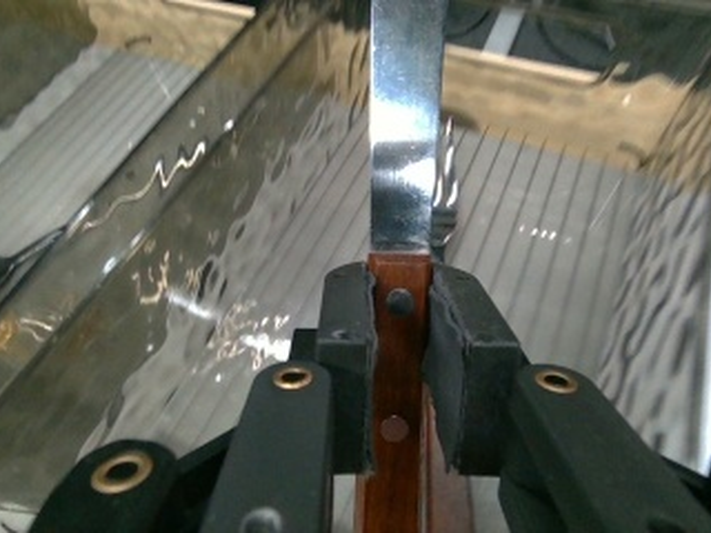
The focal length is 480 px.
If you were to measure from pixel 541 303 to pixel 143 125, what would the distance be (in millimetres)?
237

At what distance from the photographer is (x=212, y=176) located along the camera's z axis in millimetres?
166

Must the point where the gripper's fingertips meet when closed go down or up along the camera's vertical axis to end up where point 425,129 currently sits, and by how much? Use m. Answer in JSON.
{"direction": "up", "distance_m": 0.031}

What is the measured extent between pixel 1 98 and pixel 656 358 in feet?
1.079

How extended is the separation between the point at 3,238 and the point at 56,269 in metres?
0.135

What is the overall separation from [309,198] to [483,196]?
0.086m

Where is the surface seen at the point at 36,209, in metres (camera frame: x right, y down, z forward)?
(-0.168, -0.030, 0.250)

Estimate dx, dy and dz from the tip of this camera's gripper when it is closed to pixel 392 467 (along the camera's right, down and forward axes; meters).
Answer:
(0.000, 0.032, -0.020)

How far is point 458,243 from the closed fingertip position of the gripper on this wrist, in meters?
0.120

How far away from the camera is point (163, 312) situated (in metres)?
0.166

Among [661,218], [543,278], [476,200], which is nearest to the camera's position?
[661,218]

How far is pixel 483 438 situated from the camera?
0.073m

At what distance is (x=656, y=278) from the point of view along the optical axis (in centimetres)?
16.5

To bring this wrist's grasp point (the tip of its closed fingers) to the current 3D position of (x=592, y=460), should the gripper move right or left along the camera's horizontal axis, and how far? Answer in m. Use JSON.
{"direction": "right", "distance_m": 0.019}

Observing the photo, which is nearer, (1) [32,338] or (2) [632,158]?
(1) [32,338]

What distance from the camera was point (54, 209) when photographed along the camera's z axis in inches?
9.82

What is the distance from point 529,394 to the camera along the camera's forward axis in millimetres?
65

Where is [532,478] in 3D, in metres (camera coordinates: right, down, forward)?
(0.024, 0.028, 0.065)

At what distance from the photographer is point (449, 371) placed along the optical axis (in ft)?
0.254

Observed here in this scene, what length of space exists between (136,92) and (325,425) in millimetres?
299

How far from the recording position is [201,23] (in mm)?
295

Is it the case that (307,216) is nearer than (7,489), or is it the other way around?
(7,489)

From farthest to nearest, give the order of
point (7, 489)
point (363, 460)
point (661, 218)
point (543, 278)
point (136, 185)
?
point (543, 278)
point (661, 218)
point (136, 185)
point (7, 489)
point (363, 460)

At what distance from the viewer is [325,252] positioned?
8.86 inches

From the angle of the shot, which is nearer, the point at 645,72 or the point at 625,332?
the point at 625,332

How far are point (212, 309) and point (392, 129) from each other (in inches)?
5.33

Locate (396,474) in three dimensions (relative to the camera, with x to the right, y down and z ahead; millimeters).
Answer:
(8, 40, 93)
